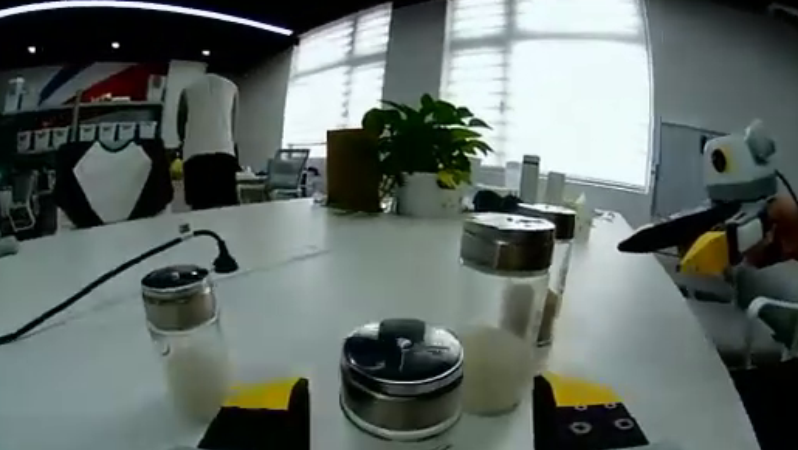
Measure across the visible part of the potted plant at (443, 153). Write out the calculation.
True span ~ 31.7 cm
Edges: (380, 164), (489, 146)
Span in pixels = sqrt((489 - 380)**2 + (164 - 146)**2) = 110 px
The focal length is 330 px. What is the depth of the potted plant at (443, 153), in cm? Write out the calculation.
Depth = focal length * true span / span in pixels = 330 * 31.7 / 110 = 95.1 cm
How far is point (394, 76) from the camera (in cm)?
275.1
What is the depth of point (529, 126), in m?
2.259
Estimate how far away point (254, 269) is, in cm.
40.3
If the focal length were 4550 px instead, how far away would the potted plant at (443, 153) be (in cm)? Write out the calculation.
Depth = focal length * true span / span in pixels = 4550 * 31.7 / 110 = 1311.2 cm
